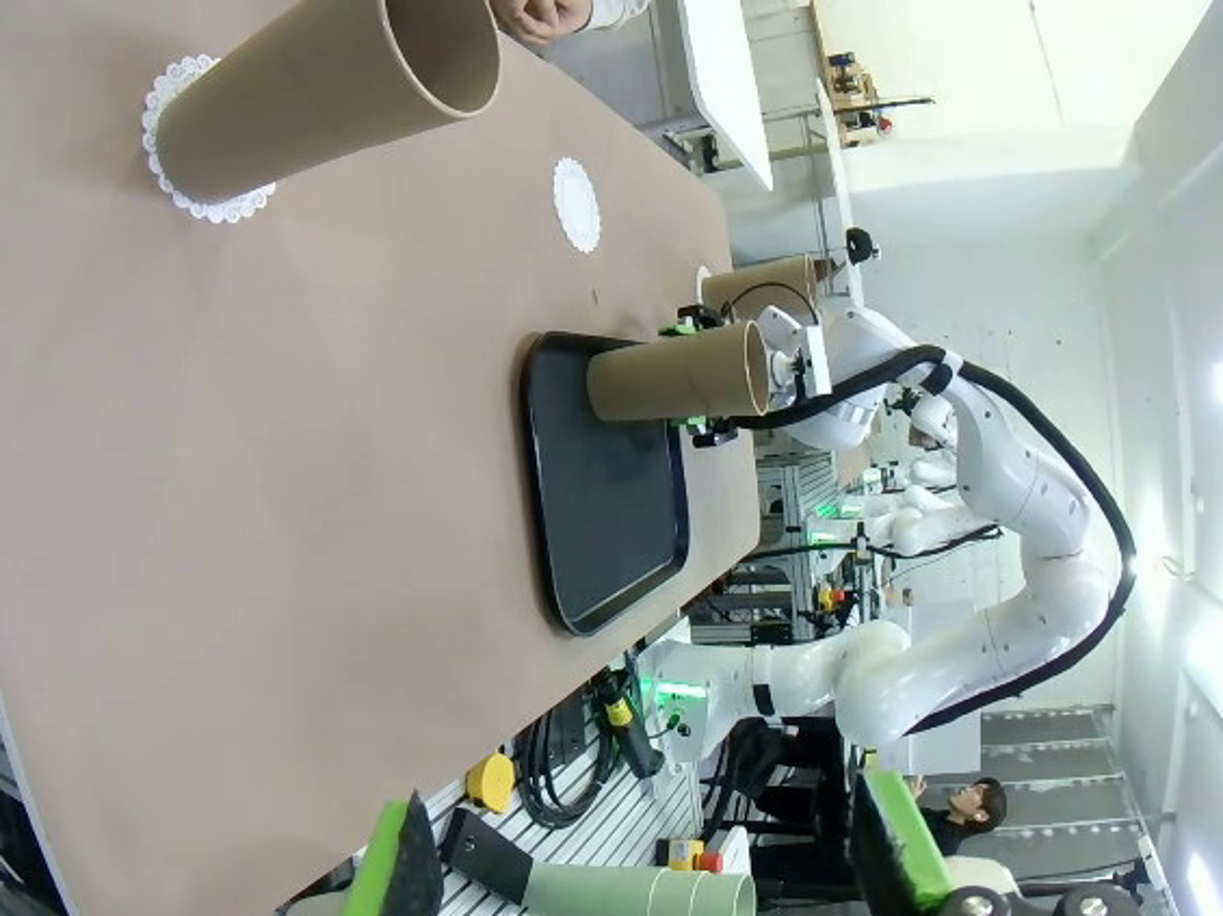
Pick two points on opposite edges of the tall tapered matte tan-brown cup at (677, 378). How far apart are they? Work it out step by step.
Physical span ≈ 7.2 cm
Edge pixels: (675, 335), (679, 415)
Span in pixels = √((679 - 675)² + (415 - 335)²) = 80 px
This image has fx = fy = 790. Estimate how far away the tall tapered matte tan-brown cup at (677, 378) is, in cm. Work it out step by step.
Distance from the camera = focal length · physical span / span in pixels = 790 · 7.2 / 80 = 71.1 cm
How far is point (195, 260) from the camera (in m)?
0.324
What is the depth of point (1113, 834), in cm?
409.4
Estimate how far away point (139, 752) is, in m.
0.287
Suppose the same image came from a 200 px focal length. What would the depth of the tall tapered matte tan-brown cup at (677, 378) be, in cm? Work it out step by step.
Distance from the camera = focal length · physical span / span in pixels = 200 · 7.2 / 80 = 18.0 cm
